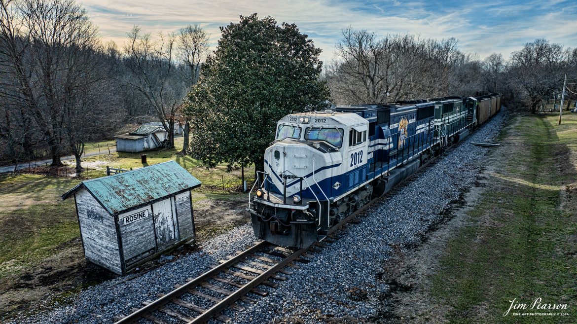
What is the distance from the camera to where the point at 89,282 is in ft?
29.8

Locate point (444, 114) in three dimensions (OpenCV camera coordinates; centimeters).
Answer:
(1113, -342, 2316)

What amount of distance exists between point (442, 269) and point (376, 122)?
6.18 metres

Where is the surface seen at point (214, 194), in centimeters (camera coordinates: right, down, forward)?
(-426, 184, 1858)

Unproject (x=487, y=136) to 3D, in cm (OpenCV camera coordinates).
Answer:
(2019, -255, 3278)

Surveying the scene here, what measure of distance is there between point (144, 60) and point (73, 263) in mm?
35742

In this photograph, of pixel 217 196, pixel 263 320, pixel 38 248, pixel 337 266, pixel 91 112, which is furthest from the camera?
pixel 91 112

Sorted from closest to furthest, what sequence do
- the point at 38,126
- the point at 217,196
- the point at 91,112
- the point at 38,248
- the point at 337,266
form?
the point at 337,266 < the point at 38,248 < the point at 217,196 < the point at 38,126 < the point at 91,112

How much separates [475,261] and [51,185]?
82.3ft

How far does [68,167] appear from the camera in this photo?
29.5 meters

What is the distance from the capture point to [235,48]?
63.6ft

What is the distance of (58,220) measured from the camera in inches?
562

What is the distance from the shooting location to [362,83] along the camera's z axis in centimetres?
3653

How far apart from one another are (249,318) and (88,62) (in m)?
34.5

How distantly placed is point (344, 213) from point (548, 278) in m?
5.92

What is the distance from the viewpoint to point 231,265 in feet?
30.7

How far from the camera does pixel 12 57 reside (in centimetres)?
2677

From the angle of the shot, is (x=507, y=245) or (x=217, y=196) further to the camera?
(x=217, y=196)

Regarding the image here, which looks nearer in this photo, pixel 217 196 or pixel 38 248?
pixel 38 248

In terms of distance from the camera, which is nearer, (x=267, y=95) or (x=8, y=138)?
(x=267, y=95)

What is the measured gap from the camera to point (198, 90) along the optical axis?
2052 cm

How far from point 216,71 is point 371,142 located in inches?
428

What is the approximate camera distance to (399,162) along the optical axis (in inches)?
623
